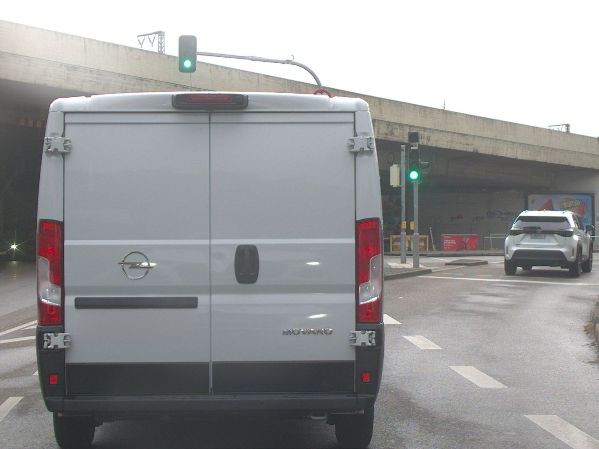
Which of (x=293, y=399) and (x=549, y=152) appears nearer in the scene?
(x=293, y=399)

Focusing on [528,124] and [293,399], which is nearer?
[293,399]

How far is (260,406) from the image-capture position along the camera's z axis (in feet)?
23.9

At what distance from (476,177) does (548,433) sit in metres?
57.5

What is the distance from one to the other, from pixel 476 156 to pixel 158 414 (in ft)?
187

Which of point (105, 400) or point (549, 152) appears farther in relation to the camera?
point (549, 152)

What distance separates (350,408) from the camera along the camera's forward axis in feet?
23.7

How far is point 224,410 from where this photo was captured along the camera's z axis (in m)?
7.20

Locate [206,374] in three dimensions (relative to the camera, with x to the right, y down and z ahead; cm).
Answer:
(-52, 84, 719)

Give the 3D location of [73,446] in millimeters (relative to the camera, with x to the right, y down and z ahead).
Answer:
(-1360, 1333, 7720)

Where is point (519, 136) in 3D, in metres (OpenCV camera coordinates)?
(10.72, -4.28, 62.74)

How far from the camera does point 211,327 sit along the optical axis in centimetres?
729

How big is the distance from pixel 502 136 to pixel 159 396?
55482 millimetres

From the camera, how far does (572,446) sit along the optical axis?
845 cm

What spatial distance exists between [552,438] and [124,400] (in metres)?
3.26

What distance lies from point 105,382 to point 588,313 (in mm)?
13236

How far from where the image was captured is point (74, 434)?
7.49m

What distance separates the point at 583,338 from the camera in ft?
52.4

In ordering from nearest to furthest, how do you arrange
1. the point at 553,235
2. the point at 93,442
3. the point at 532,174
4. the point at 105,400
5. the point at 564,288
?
1. the point at 105,400
2. the point at 93,442
3. the point at 564,288
4. the point at 553,235
5. the point at 532,174

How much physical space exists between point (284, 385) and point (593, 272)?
82.7 ft

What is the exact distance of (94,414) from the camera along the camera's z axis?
713 centimetres

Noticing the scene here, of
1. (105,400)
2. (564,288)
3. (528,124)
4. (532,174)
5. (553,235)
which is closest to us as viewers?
(105,400)

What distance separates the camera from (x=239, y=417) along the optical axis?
720 centimetres
